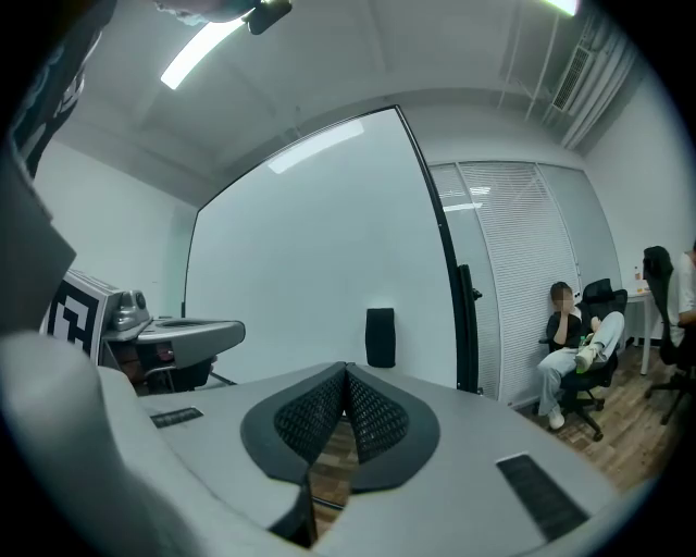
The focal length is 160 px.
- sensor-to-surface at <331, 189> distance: 41.3 centimeters
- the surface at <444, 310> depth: 28.4 centimeters
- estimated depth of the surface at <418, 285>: 30.8 centimeters
